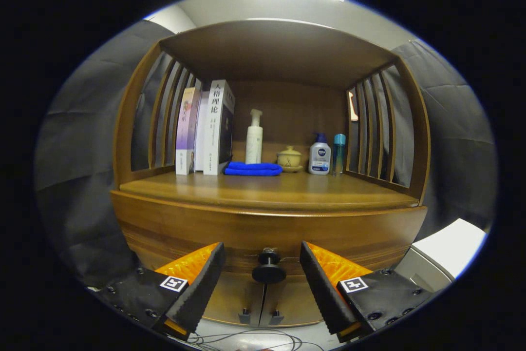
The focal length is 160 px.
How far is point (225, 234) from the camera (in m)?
0.168
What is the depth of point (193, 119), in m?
0.325
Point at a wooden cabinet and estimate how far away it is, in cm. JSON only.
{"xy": [263, 229], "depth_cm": 16.7}
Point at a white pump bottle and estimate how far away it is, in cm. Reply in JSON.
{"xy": [254, 138], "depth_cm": 40.8}
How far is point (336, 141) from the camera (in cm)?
42.0
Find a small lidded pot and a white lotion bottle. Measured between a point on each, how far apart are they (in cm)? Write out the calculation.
Small lidded pot: pixel (289, 159), depth ≈ 42.6 cm
White lotion bottle: pixel (320, 156), depth ≈ 42.8 cm
Difference in the image plane ≈ 9.0 cm
Depth difference = 42.8 - 42.6 = 0.2 cm
Total distance = sqrt(difference in the image plane^2 + depth difference^2) = sqrt(9.0^2 + 0.2^2) = 9.0 cm
